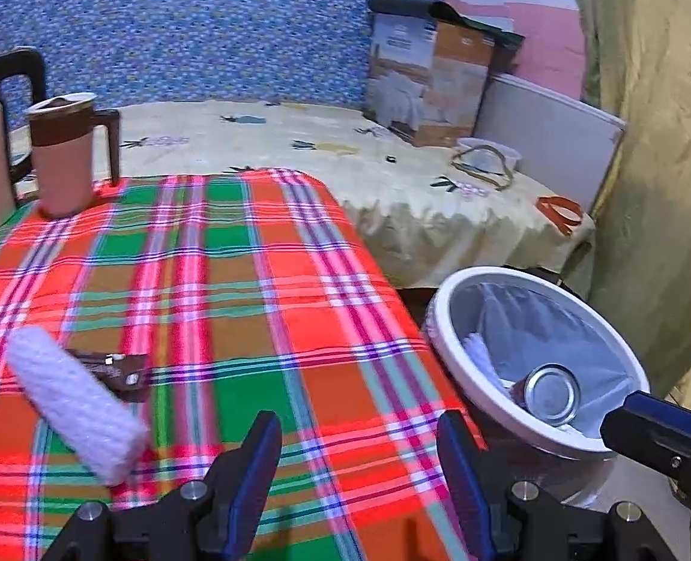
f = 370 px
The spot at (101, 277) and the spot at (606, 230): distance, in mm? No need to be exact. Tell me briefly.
The distance is about 1222 millimeters.
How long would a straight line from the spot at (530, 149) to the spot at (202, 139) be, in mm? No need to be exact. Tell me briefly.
It's about 1087 millimeters.
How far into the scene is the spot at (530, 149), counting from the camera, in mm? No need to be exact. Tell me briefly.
I'd say 1176 millimeters.
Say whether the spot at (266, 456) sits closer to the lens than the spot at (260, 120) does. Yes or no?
yes
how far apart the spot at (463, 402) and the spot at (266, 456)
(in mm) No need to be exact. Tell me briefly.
Close to 196 millimeters.
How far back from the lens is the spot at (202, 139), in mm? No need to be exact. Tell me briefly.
Around 901 millimeters.
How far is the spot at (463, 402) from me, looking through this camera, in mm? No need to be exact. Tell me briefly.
The camera is 251 millimeters from the spot at (463, 402).
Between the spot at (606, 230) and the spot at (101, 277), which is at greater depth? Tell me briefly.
The spot at (606, 230) is the farther one.
